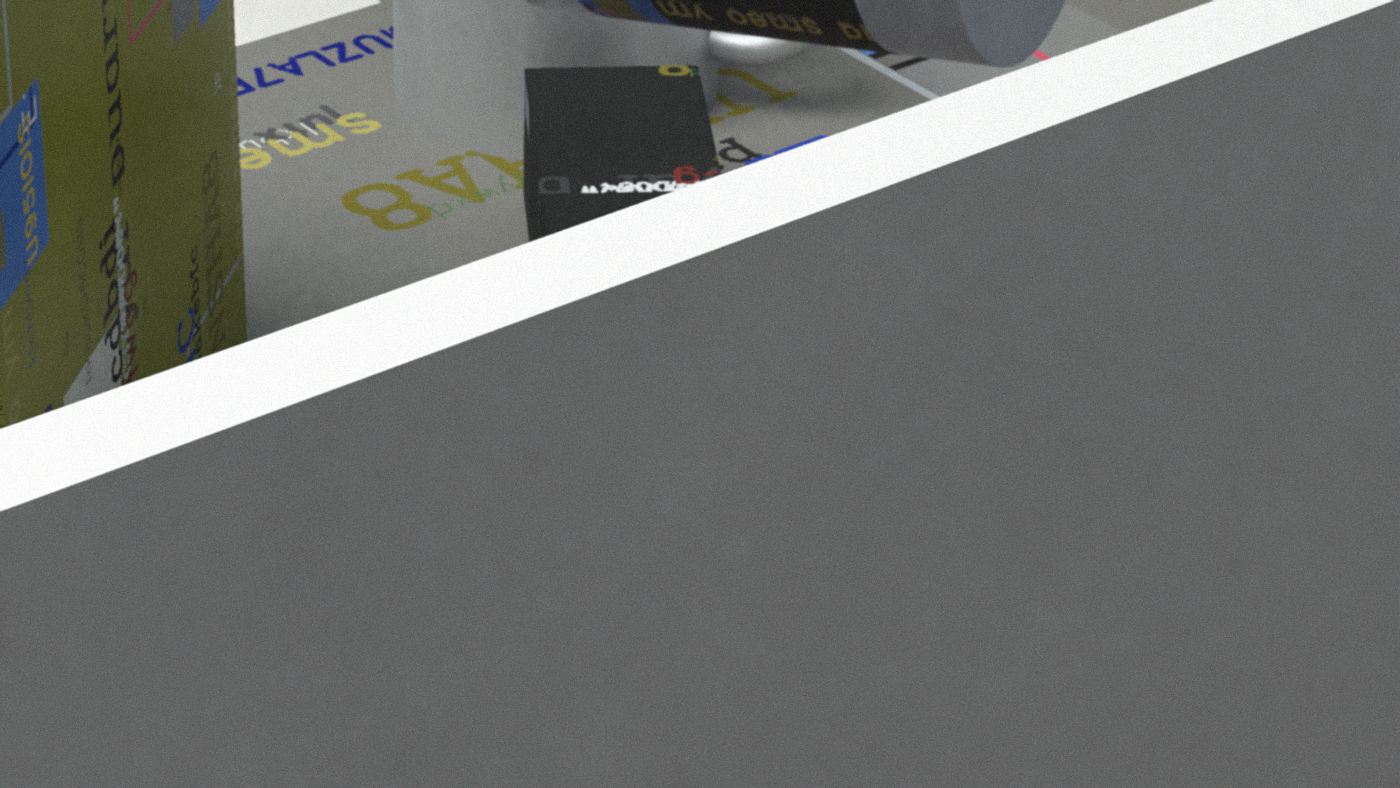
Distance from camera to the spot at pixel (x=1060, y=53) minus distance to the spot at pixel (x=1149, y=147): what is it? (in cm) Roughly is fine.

37 centimeters

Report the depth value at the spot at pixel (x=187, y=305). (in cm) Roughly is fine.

85 centimeters

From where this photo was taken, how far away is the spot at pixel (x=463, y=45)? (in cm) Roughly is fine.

100 centimeters

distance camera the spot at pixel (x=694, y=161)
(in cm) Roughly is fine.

93 centimeters

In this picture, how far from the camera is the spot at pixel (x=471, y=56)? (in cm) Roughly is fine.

100 centimeters

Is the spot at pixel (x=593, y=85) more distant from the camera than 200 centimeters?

nope

